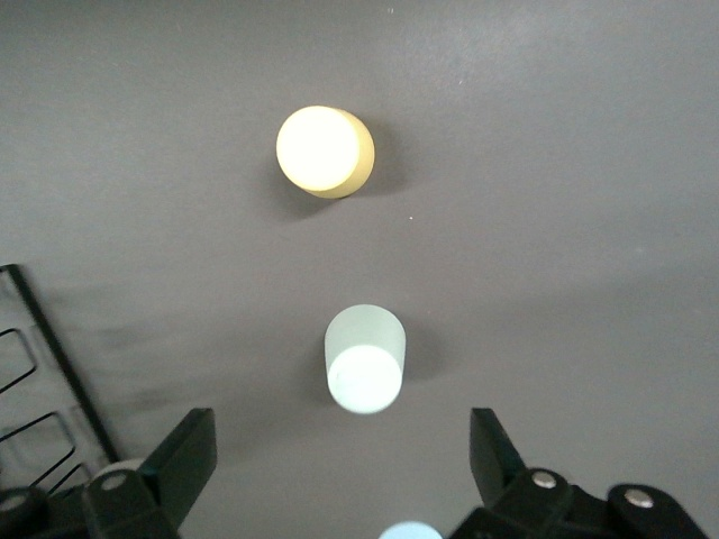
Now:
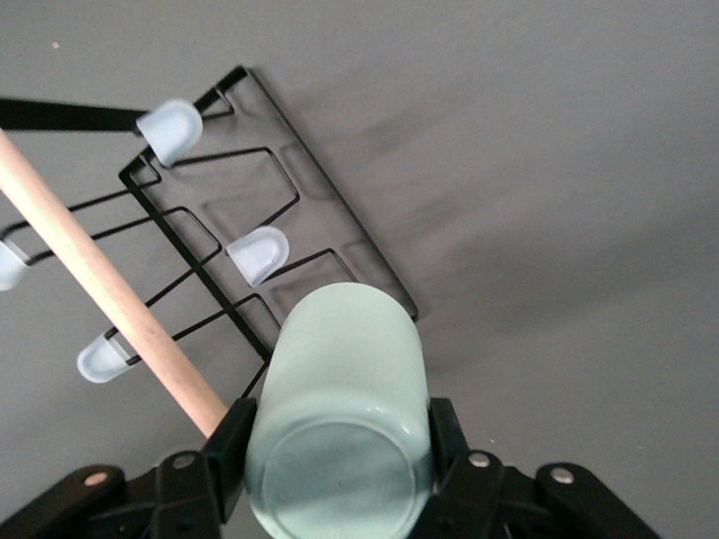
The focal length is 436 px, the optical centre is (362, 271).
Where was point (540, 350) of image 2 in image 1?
[218, 513]
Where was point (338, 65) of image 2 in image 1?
[87, 281]
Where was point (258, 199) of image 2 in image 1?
[5, 359]
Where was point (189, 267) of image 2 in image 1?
out of view
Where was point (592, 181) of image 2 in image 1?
[265, 402]
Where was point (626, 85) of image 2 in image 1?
[292, 345]
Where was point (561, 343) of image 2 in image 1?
[234, 509]
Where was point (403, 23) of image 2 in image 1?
[140, 265]
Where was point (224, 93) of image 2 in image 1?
out of view
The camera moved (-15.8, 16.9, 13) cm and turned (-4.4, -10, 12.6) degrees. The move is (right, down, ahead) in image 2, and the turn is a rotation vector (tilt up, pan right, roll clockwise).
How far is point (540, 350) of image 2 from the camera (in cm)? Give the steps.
In image 1: (218, 513)
Lens distortion: small
With the camera's turn undone = (218, 513) rotated by (4.4, 10, -12.6) degrees = (350, 480)
Shift in x = 350 - 540 = -190 px
Pixels from centre = 350 - 362 = -12 px
Depth = (focal length · move right - pixels from centre · move ahead) / shift = (436 · (-15.8) - (-12) · 13) / (-190) = (-6888.8 - (-156)) / (-190) = -6732.8 / (-190) = 35.4 cm
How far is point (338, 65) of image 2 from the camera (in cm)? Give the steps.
In image 1: (87, 281)
Lens distortion: small
With the camera's turn undone = (87, 281) rotated by (4.4, 10, -12.6) degrees = (188, 295)
Shift in y = 295 - 65 = 230 px
Pixels from centre = 295 - 271 = 24 px
Depth = (focal length · move down - pixels from centre · move ahead) / shift = (436 · 16.9 - 24 · 13) / 230 = (7368.4 - 312) / 230 = 7056.4 / 230 = 30.7 cm
